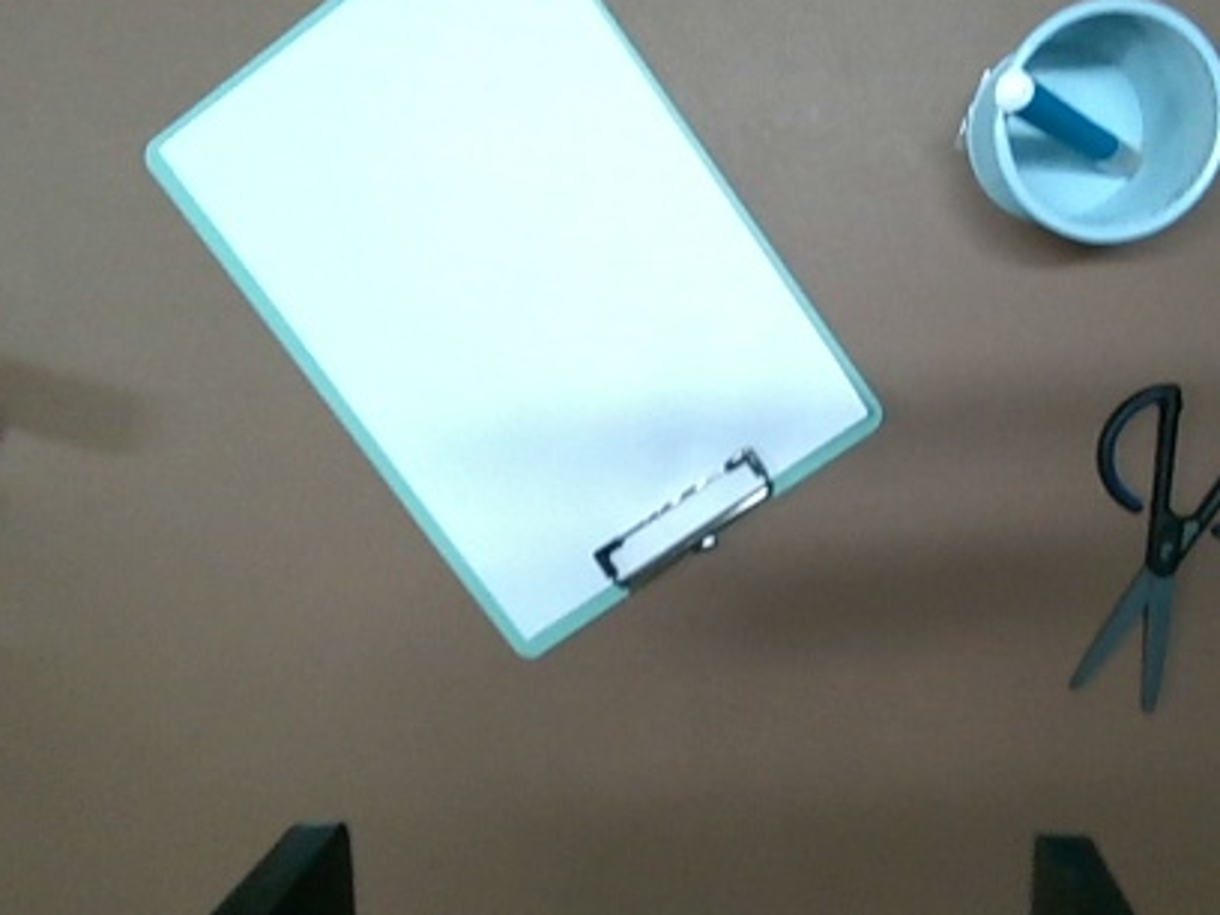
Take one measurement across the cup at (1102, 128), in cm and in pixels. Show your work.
Physical size ≈ 9.5 cm
Edge pixels: (1010, 211), (1206, 36)
Size in pixels = √((1206 - 1010)² + (211 - 36)²) = 263 px
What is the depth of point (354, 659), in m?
0.594
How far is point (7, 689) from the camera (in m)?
0.605
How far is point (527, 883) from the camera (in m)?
0.613
